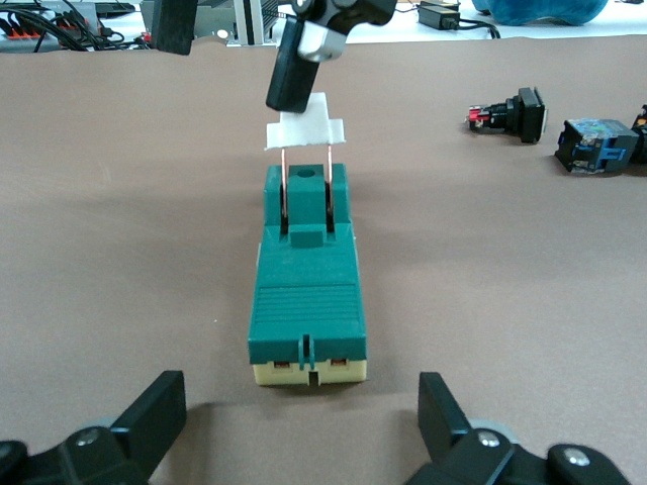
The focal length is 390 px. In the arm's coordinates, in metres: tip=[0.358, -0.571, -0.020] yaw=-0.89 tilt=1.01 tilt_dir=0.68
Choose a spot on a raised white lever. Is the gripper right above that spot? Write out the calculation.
Raised white lever: pixel (304, 132)
Where the gripper would land: (302, 394)
Error right in the picture ~ 0.000 m
Error up in the picture ~ 0.109 m
Picture right, in the arm's axes = (cos(yaw), sin(yaw)) = (cos(-0.89), sin(-0.89)) = (0.629, -0.777)
Picture up, in the arm's axes = (-sin(yaw), cos(yaw)) = (0.777, 0.629)
Move = error right * picture right + error up * picture up = 0.000 * (0.629, -0.777) + 0.109 * (0.777, 0.629) = (0.085, 0.069) m
Target = tip + move = (0.358, -0.571) + (0.085, 0.069) = (0.443, -0.502) m
Distance to move = sqrt(0.085**2 + 0.069**2) = 0.109 m
Lined up (within 0.02 m)? 0.109 >= 0.02, so no
